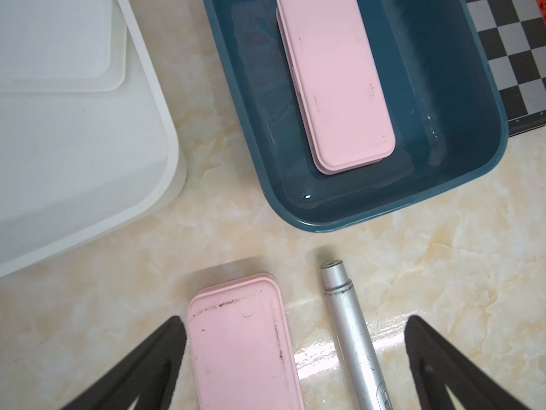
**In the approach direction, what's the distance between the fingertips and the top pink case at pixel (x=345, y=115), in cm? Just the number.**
18.3

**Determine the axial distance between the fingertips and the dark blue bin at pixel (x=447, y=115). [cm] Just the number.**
21.8

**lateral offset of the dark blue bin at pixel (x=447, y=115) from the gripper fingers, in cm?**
right by 17.8

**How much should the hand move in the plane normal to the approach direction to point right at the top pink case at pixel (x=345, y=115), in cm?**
right by 5.1; up by 5.4

